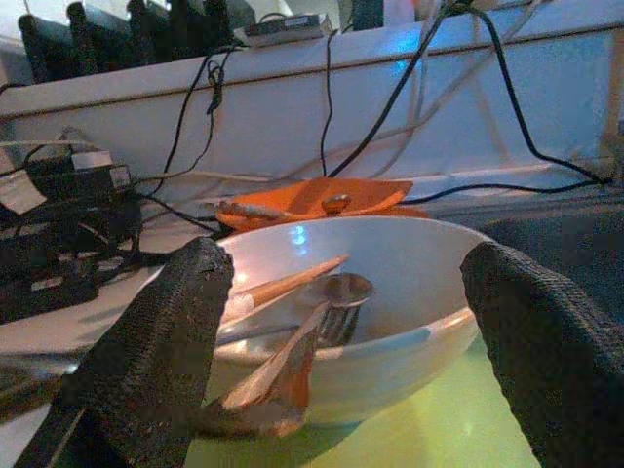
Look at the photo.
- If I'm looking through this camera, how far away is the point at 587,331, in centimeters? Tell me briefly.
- The point at 587,331 is at a depth of 6.3 centimeters.
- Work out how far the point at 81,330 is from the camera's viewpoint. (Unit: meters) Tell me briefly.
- The distance from the camera to the point at 81,330 is 0.337 meters.
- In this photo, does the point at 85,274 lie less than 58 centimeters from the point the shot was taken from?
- yep
